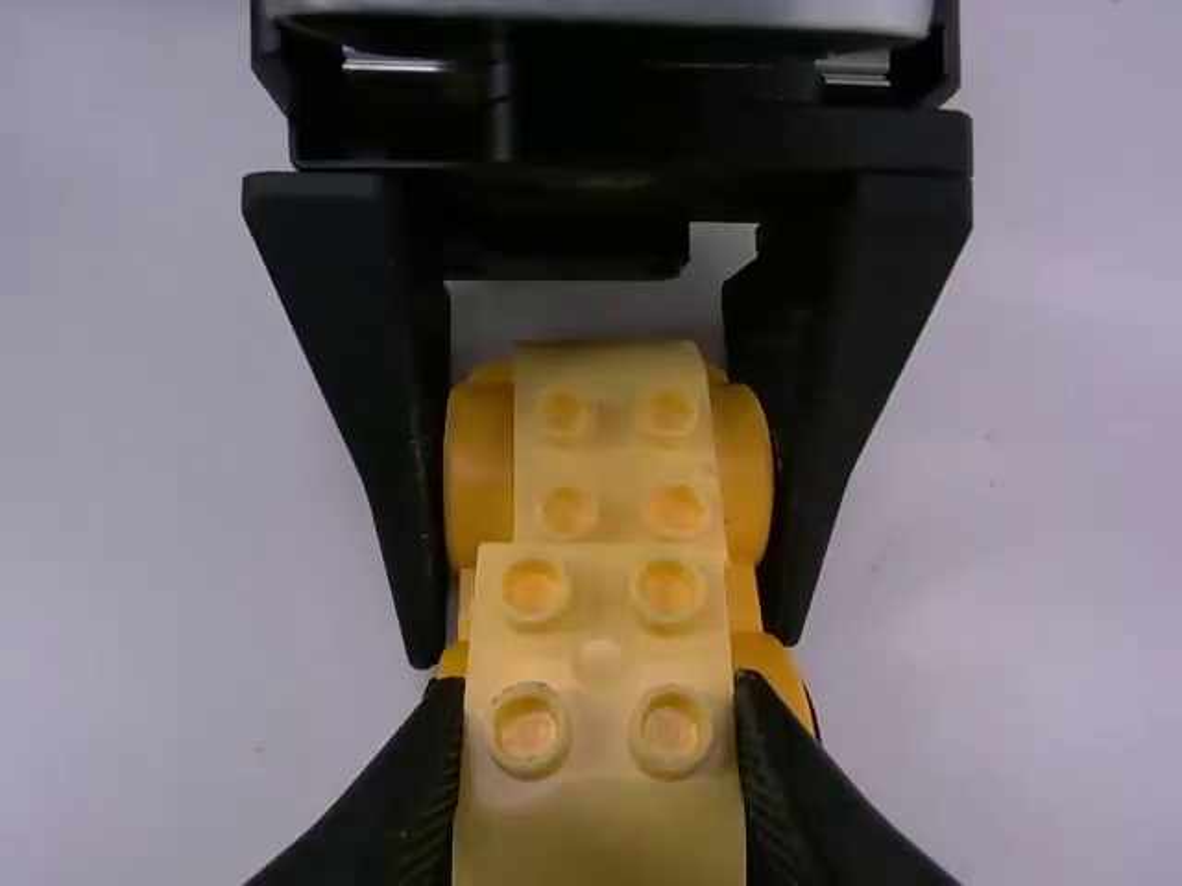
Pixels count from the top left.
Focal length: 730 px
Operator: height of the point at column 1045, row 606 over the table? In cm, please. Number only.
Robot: 0.0
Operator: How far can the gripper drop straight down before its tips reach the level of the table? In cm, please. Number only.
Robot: 4.0
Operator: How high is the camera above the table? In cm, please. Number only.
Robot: 14.1
